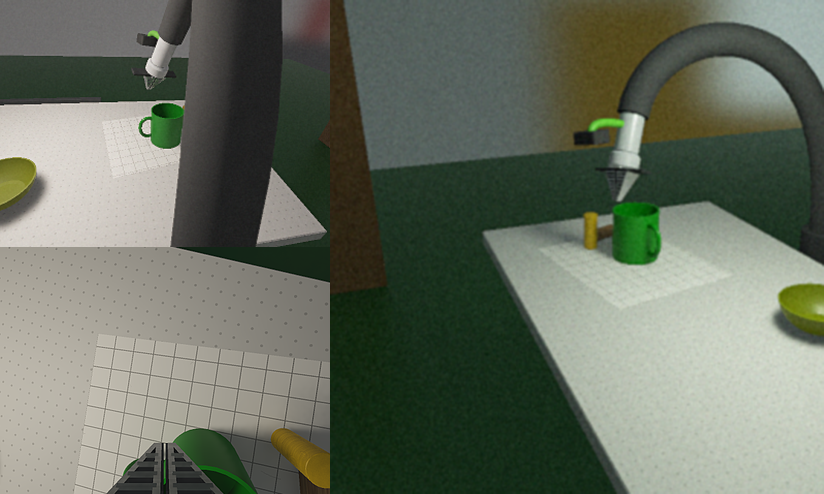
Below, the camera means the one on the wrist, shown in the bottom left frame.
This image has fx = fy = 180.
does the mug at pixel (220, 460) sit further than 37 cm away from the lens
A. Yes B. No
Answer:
B. No
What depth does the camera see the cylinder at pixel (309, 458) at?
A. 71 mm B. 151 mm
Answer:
B. 151 mm
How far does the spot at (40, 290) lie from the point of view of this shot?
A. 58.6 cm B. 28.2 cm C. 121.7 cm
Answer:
B. 28.2 cm
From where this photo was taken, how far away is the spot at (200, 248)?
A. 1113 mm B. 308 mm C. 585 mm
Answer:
A. 1113 mm
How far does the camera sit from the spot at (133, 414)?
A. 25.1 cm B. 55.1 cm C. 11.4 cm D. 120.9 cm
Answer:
A. 25.1 cm
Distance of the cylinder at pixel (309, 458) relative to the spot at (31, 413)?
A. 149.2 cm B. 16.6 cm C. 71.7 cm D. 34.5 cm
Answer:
D. 34.5 cm
